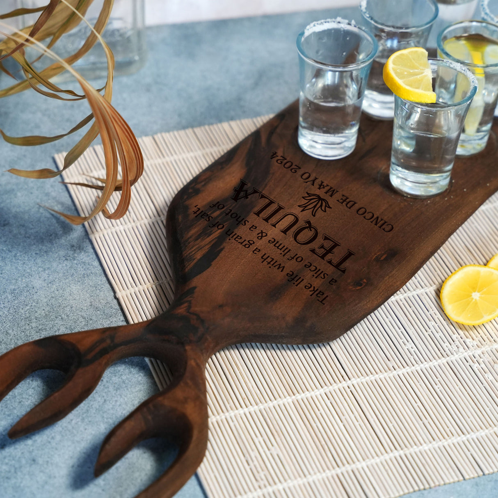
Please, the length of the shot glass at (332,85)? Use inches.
2.8in

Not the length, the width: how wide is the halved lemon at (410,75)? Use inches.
1.1in

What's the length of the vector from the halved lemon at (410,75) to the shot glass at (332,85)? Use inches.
1.7in

